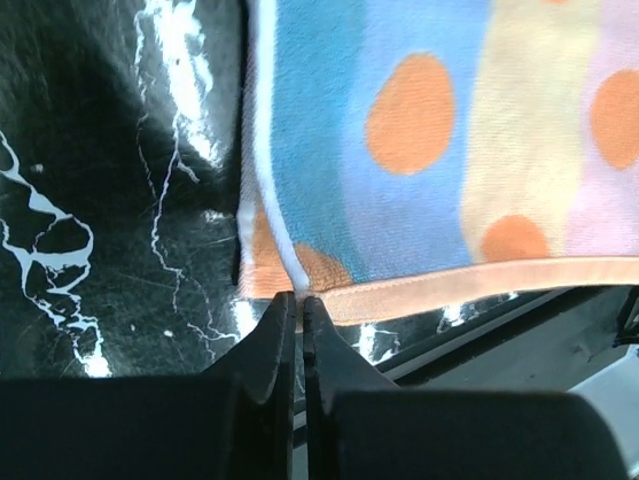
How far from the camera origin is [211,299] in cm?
18.9

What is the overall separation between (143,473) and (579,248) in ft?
0.814

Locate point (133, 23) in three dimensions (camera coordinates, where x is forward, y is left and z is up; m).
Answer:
(0.129, 0.054, 0.063)

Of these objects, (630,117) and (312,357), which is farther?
(630,117)

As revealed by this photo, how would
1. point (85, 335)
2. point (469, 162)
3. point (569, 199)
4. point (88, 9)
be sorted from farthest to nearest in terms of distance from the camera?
point (569, 199)
point (469, 162)
point (85, 335)
point (88, 9)

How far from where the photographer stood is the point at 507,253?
0.216m

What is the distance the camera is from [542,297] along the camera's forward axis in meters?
0.328

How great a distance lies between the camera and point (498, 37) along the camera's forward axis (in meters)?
0.179

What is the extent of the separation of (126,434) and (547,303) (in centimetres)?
36.1

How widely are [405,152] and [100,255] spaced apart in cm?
12.2

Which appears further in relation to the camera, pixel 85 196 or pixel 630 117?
pixel 630 117

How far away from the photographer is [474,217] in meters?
0.205

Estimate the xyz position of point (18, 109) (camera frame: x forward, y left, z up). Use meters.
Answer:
(0.126, 0.087, 0.038)

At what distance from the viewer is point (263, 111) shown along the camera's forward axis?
155 millimetres

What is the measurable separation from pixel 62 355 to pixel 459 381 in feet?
0.847

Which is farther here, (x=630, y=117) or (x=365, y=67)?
(x=630, y=117)

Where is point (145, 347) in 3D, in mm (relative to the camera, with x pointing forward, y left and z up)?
(185, 73, -45)

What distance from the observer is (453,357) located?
30.8cm

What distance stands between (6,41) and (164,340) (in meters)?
0.120

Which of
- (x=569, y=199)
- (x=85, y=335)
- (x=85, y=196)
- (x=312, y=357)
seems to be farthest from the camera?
(x=569, y=199)

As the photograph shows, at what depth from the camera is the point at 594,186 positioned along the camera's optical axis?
22.9 centimetres

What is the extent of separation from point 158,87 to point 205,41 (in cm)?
2.1

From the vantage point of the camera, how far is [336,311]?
16.8 centimetres
